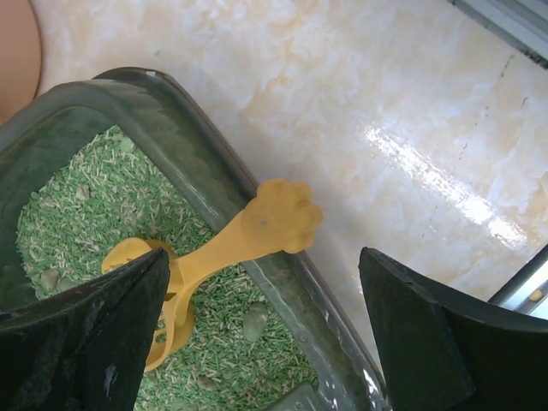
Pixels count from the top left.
Tell me the distance from the camera to pixel (263, 192). Answer in inches.
=> 6.8
What is the distance between the camera and pixel (361, 391)? Answer in inches.
=> 8.6
What depth does the camera see pixel (275, 324) at? Answer in inches.
=> 10.9
What's the range from the camera to pixel (513, 159)? Answer in inches.
=> 10.0
From this vantage point, how far off is pixel (158, 381)? Answer in inches.
=> 11.3
Estimate how far from the lens pixel (267, 142) is. Answer in inches.
=> 11.6
Camera-to-pixel (433, 102) range? Answer in inches.
=> 10.3
